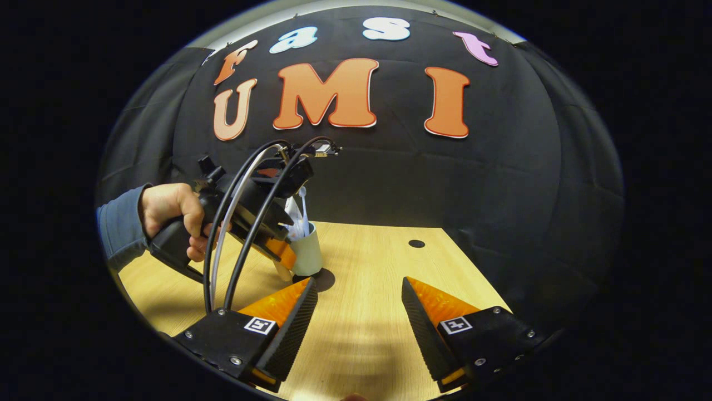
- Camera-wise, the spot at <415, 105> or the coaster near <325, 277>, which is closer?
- The nearer one is the coaster near <325, 277>.
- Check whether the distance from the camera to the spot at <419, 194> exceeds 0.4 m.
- Yes
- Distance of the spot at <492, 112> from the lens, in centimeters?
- Roughly 42.6 cm from the viewpoint.
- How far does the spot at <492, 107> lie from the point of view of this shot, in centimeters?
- 41.6 cm from the camera.
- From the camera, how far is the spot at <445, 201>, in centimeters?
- 61.3 cm, roughly.
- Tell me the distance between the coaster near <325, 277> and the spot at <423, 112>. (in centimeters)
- My estimate is 61.2 cm.
